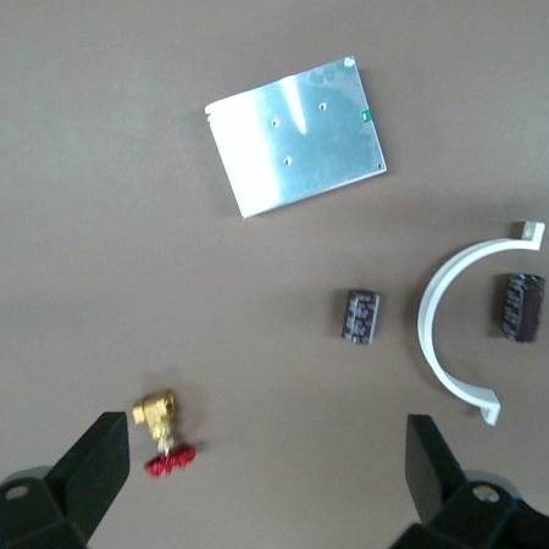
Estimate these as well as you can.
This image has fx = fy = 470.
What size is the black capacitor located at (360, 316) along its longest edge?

I'd say 0.050 metres.

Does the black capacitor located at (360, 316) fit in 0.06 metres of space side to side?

Yes.

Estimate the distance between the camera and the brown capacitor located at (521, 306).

I'd say 0.435 metres.

